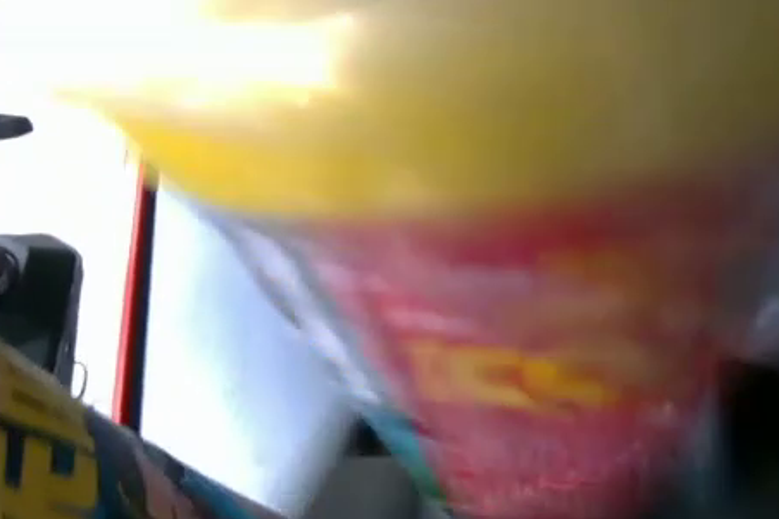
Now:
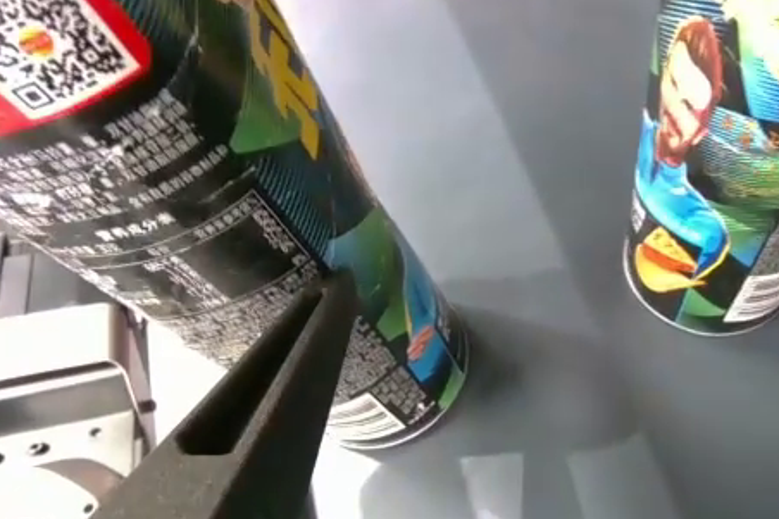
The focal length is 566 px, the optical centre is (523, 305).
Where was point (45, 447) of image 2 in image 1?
out of view
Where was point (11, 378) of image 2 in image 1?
out of view
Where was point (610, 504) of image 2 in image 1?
out of view
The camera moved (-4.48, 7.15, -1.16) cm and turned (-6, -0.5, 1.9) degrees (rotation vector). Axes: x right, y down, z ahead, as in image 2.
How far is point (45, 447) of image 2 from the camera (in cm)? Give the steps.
Same point in image 1: out of view, so can't triangulate
Depth ≈ 39.4 cm
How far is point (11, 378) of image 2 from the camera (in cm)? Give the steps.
Same point in image 1: out of view, so can't triangulate
Depth ≈ 39.4 cm
